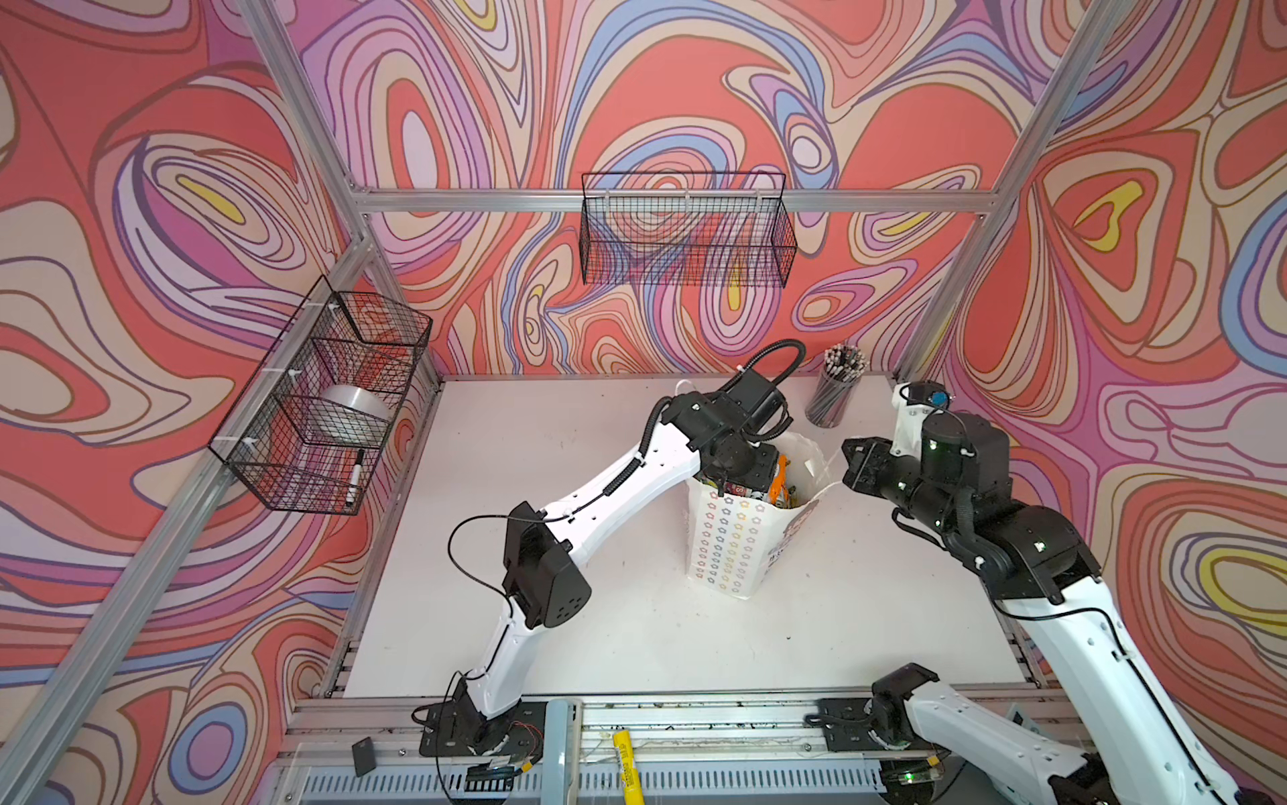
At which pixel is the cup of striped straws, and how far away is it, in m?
(845, 364), 1.016 m
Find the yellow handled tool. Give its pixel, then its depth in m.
(622, 738), 0.719 m
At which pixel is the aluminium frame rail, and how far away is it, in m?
(589, 200), 0.901 m
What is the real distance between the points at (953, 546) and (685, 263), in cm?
78.5
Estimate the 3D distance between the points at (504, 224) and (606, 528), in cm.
72.5
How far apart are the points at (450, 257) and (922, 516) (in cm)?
97.5
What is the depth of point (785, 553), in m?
0.93
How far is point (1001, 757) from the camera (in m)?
0.51
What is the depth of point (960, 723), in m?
0.57
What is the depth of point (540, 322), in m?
1.16
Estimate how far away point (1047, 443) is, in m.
0.82
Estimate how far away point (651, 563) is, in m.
0.92
